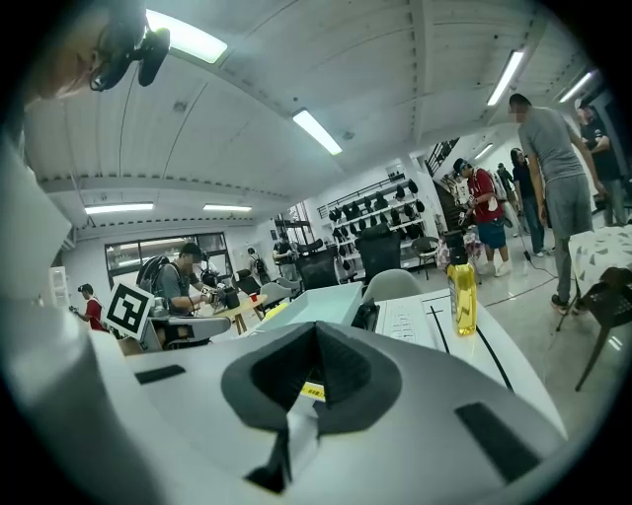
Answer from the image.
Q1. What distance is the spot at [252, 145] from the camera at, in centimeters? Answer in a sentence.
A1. The range from the camera to the spot at [252, 145] is 190.2 cm.

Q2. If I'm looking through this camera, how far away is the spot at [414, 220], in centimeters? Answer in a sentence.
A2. The distance between the lens and the spot at [414, 220] is 257.3 cm.

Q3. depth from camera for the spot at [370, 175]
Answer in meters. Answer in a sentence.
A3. Relative to the camera, the spot at [370, 175] sits at a depth of 6.419 m.

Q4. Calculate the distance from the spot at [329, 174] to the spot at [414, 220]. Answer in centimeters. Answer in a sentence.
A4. The estimated distance from the spot at [414, 220] to the spot at [329, 174] is 233.8 cm.

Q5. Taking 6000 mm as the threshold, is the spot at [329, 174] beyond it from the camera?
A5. no

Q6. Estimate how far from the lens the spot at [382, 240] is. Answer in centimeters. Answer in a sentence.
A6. The spot at [382, 240] is at a depth of 156.5 cm.

